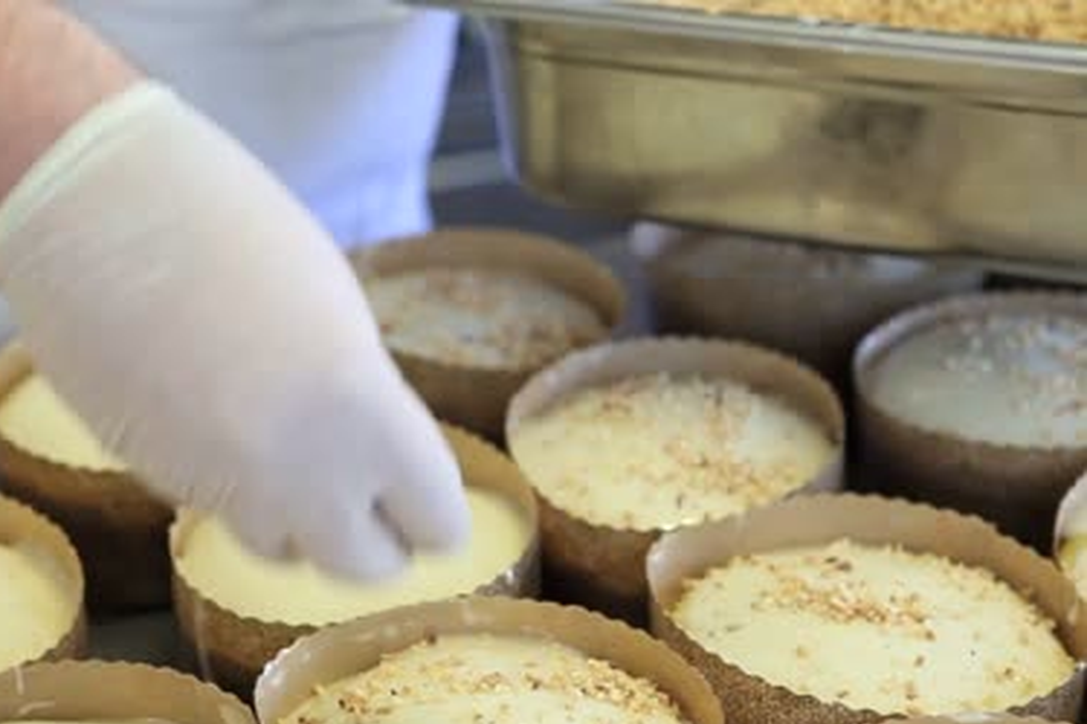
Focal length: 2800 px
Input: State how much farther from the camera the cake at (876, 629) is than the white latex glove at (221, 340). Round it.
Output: Roughly 0.18 m.
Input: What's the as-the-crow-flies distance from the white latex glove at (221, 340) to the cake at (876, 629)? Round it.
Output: Roughly 0.30 m.
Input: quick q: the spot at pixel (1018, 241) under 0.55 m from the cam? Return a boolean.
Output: False
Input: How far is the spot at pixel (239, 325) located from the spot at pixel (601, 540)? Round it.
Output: Roughly 0.27 m.
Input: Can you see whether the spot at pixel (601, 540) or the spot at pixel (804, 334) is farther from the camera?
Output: The spot at pixel (804, 334).
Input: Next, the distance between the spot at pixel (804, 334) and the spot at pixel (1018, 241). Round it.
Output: Roughly 0.22 m.
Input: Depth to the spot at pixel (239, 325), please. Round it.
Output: Roughly 0.79 m.
